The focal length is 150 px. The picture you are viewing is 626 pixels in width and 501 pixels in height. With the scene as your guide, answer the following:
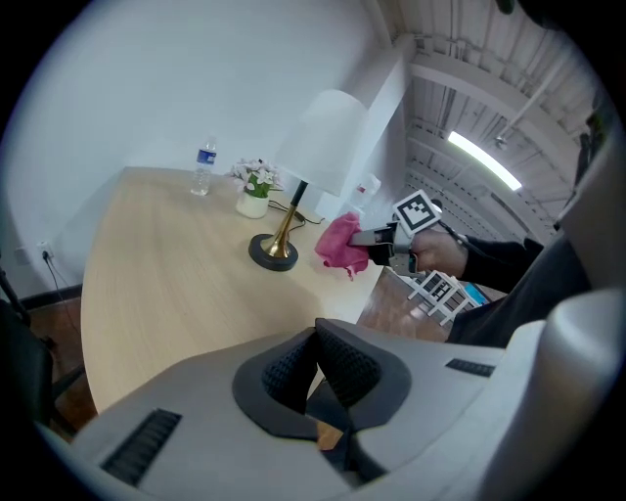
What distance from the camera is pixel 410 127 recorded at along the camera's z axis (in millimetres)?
2328

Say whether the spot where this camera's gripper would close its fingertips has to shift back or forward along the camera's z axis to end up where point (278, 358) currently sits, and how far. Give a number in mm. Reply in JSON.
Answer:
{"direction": "back", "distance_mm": 47}

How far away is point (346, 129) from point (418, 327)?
2.573 metres

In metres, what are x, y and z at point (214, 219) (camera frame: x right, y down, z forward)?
(-0.292, -0.083, 0.382)

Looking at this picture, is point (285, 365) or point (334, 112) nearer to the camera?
point (285, 365)

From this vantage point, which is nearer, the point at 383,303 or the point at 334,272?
the point at 334,272

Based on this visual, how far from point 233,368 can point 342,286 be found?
37.7 cm

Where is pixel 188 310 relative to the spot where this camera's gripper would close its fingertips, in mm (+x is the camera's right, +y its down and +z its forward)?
(-190, 38, 55)

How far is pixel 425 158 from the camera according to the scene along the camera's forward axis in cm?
316.6

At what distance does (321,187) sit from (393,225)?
153mm

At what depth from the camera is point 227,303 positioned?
0.210 meters

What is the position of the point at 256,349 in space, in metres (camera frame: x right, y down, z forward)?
(-0.032, 0.058, 0.070)

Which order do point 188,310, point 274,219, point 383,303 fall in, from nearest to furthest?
point 188,310 < point 274,219 < point 383,303

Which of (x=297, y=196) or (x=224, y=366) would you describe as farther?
(x=297, y=196)

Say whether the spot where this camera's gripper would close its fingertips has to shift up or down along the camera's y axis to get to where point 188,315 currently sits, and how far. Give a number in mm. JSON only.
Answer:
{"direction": "down", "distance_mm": 43}

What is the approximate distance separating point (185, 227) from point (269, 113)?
0.898m

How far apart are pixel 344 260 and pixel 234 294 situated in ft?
0.779

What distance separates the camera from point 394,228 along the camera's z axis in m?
0.258

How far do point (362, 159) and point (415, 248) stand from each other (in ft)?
5.182

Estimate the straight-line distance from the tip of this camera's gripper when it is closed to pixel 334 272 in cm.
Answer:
34.1

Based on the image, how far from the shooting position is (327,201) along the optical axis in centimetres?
144.6

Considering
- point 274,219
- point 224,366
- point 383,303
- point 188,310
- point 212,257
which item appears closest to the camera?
point 224,366

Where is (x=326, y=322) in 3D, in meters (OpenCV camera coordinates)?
(0.009, 0.055, 0.100)

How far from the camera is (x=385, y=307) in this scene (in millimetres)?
1868

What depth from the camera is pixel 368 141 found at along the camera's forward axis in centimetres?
126.9

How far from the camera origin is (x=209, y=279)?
0.745ft

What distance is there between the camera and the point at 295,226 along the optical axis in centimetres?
61.9
